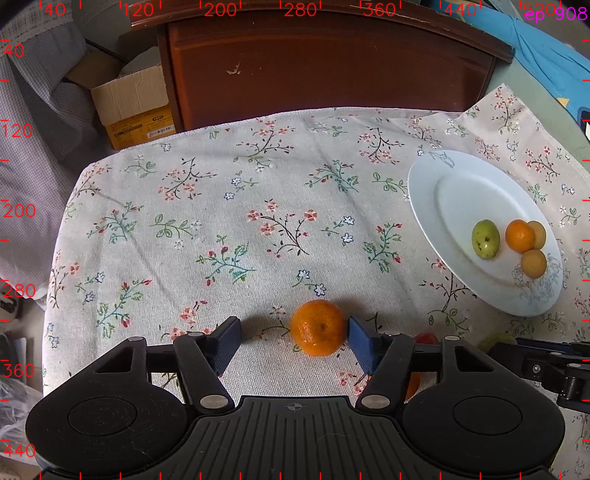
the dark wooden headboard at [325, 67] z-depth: 25.5 centimetres
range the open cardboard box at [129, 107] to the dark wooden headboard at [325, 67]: 29.4 centimetres
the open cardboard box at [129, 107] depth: 31.9 centimetres
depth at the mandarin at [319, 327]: 14.7 centimetres
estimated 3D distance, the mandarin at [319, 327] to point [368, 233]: 9.7 centimetres
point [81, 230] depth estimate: 19.7 centimetres
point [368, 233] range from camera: 21.3 centimetres
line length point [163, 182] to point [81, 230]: 9.4 centimetres
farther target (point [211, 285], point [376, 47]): point [376, 47]
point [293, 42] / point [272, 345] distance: 28.0 centimetres
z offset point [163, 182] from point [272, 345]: 7.3 centimetres
